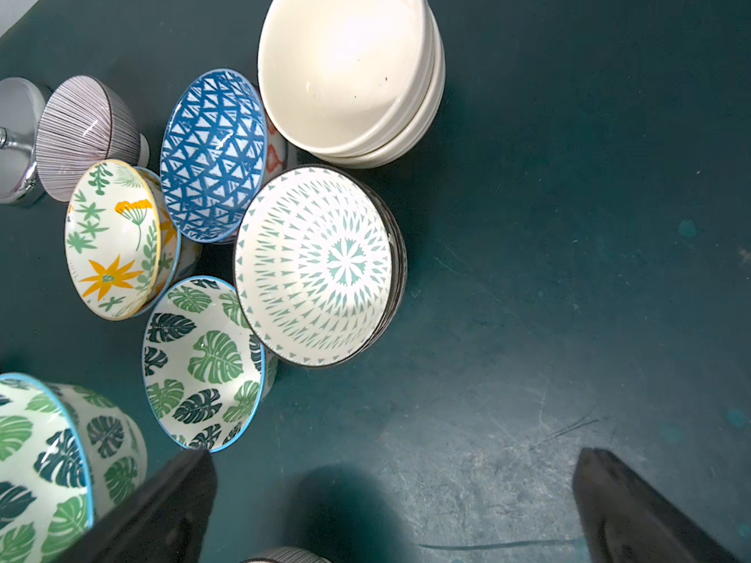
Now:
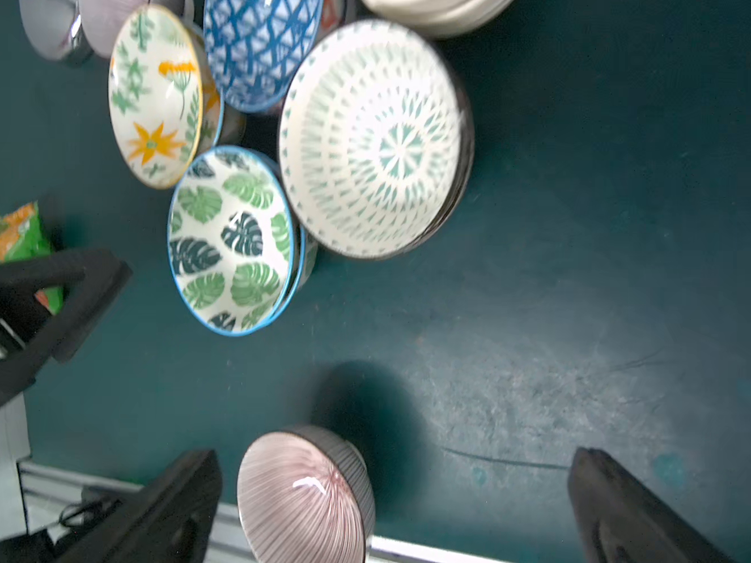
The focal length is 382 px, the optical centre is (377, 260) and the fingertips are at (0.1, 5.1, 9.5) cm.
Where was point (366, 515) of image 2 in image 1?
out of view
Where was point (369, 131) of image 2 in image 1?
[317, 247]
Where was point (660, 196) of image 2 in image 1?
[564, 276]
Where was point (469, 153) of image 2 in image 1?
[401, 261]
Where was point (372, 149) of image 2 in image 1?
[321, 262]
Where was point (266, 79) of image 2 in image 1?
[219, 210]
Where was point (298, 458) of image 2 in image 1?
out of view
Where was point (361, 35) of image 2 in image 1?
[301, 176]
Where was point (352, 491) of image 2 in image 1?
out of view
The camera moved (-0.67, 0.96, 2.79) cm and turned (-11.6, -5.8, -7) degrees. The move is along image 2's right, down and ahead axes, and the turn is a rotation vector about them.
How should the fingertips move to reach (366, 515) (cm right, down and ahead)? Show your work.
Match in image 1: out of view, so can't triangulate
Depth ≈ 24.7 cm
Right of the camera ≈ -0.7 cm
Down from the camera ≈ 15.4 cm
Offset = (right, down, depth) − fingertips = (-0.7, 15.4, 24.7) − (0.1, 5.1, 9.5) = (-0.8, 10.3, 15.2) cm
Would the fingertips close on that exact spot? no
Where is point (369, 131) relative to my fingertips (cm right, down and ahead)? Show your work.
Match in image 1: (317, 247)
Lens distortion: small, but non-square pixels can throw off triangulation
Depth ≈ 25.5 cm
Right of the camera ≈ -0.5 cm
Down from the camera ≈ -8.0 cm
Offset = (right, down, depth) − fingertips = (-0.5, -8.0, 25.5) − (0.1, 5.1, 9.5) = (-0.6, -13.1, 16.0) cm
Would the fingertips close on that exact spot? no
